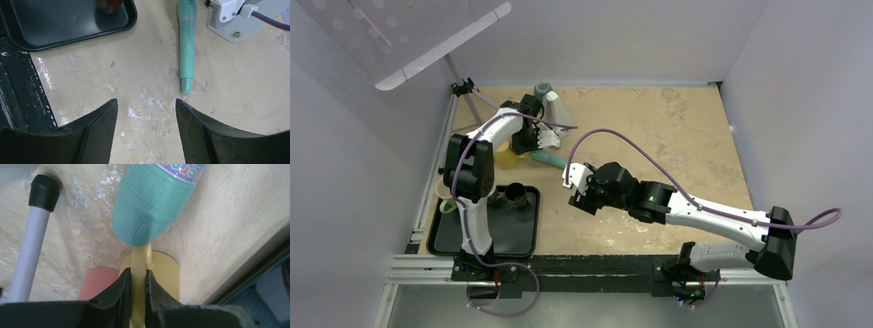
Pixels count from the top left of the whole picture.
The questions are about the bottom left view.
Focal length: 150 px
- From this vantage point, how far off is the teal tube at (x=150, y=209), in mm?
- 85 mm
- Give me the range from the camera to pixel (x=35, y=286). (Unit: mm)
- 308 mm
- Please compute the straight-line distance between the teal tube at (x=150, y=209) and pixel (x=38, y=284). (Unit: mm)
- 323 mm
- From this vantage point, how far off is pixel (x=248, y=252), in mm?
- 162 mm
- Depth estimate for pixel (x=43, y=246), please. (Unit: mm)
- 197 mm
